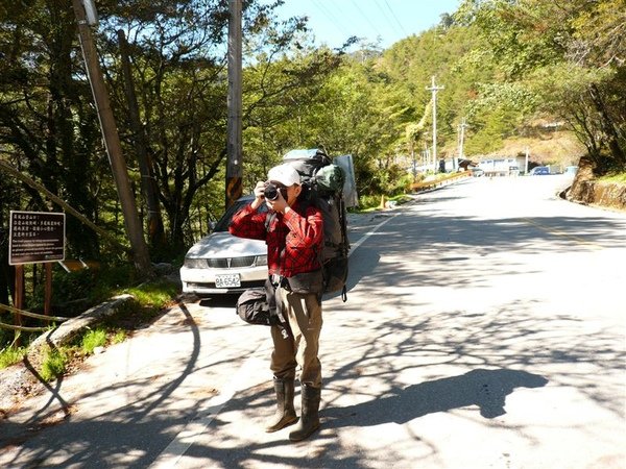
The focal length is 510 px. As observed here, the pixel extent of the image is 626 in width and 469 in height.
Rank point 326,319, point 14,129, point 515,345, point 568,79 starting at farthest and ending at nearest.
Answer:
point 568,79
point 14,129
point 326,319
point 515,345

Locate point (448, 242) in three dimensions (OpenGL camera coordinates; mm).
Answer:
(3142, -182, -11867)

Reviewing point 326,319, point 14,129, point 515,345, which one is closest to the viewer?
point 515,345

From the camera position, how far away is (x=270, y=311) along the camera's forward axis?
342 cm

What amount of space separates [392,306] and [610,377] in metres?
2.86

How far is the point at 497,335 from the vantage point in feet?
16.8

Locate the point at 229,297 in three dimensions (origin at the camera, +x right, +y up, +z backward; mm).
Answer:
(-1296, -974, -7875)

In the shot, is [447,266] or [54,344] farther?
[447,266]

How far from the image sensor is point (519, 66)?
25.5m

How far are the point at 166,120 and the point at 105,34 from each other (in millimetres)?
2211

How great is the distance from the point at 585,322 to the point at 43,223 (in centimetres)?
624

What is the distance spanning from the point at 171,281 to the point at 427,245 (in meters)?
5.84

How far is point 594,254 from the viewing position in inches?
375

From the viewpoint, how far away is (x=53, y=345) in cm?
551

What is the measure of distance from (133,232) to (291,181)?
18.5 ft

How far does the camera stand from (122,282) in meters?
8.81

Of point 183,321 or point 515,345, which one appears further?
point 183,321

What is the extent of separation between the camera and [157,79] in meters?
12.8

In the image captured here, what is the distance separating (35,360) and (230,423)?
282 centimetres

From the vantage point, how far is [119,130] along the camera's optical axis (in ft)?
39.1

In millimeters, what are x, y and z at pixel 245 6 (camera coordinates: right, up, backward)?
(-1681, 5696, -12750)

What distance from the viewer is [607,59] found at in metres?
17.4

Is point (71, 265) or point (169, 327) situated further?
point (71, 265)
